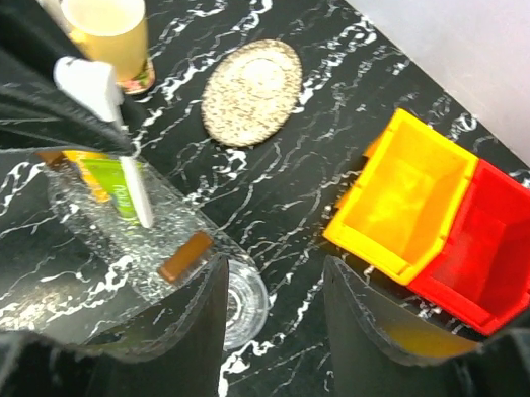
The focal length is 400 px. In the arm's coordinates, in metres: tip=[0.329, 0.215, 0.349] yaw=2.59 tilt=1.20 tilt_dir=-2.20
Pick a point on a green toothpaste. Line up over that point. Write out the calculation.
Green toothpaste: pixel (106, 171)
Going straight down, the gripper lands at: (229, 324)
Gap right in the picture: about -0.115 m
Gap up in the picture: about 0.114 m
Picture right, in the arm's axes = (cos(yaw), sin(yaw)) = (cos(2.59), sin(2.59)) = (-0.852, 0.524)
Picture up, in the arm's axes = (-sin(yaw), cos(yaw)) = (-0.524, -0.852)
Move = gap right * picture right + gap up * picture up = -0.115 * (-0.852, 0.524) + 0.114 * (-0.524, -0.852) = (0.038, -0.157) m
Goal = tip + move = (0.329, 0.215) + (0.038, -0.157) = (0.367, 0.058) m
Length of the move = sqrt(0.038^2 + (-0.157)^2) = 0.162 m
Already lined up (within 0.02 m)? 0.162 >= 0.02, so no
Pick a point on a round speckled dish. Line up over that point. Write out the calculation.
Round speckled dish: pixel (252, 89)
Going straight down, the gripper lands at: (229, 324)
Gap right in the picture: about 0.021 m
Gap up in the picture: about 0.310 m
Picture right, in the arm's axes = (cos(yaw), sin(yaw)) = (cos(2.59), sin(2.59)) = (-0.852, 0.524)
Picture up, in the arm's axes = (-sin(yaw), cos(yaw)) = (-0.524, -0.852)
Move = gap right * picture right + gap up * picture up = 0.021 * (-0.852, 0.524) + 0.310 * (-0.524, -0.852) = (-0.180, -0.253) m
Goal = tip + move = (0.329, 0.215) + (-0.180, -0.253) = (0.149, -0.038) m
Length of the move = sqrt((-0.180)^2 + (-0.253)^2) = 0.310 m
Already lined up (within 0.02 m)? 0.310 >= 0.02, so no
